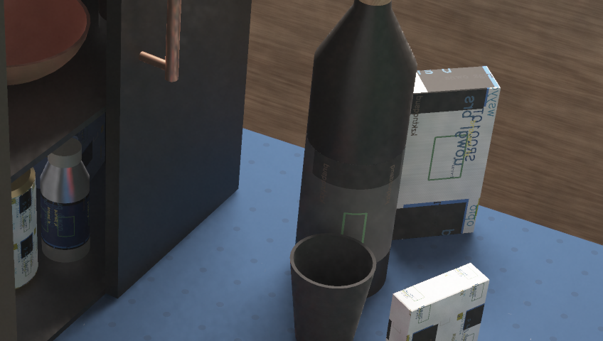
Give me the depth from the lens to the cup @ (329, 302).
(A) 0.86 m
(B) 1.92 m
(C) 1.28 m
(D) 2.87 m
(C)

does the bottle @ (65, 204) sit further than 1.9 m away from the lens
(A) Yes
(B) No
(B)

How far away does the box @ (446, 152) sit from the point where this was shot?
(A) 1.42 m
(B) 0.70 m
(A)

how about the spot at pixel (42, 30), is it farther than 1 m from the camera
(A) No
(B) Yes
(B)

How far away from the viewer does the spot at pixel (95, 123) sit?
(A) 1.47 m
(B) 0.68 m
(A)

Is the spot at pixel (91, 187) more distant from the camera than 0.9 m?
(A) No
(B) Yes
(B)

